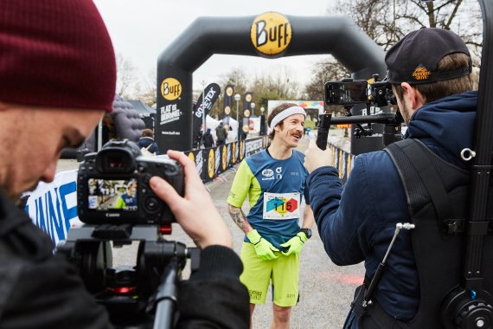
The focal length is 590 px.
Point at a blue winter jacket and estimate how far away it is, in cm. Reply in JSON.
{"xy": [387, 203], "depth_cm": 139.4}
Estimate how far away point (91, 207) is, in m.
1.197
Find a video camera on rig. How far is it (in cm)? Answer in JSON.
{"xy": [368, 98], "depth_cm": 168.7}
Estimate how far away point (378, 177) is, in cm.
139.7
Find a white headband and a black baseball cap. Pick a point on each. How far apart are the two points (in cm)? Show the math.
White headband: pixel (286, 114), depth ~ 281.9 cm
Black baseball cap: pixel (424, 56), depth ~ 144.4 cm
Gap in the image plane ~ 24.5 cm
Depth gap = 281.9 - 144.4 = 137.5 cm
Distance = sqrt(gap in the image plane**2 + depth gap**2) = sqrt(24.5**2 + 137.5**2) = 139.7 cm
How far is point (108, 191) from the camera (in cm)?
119.4
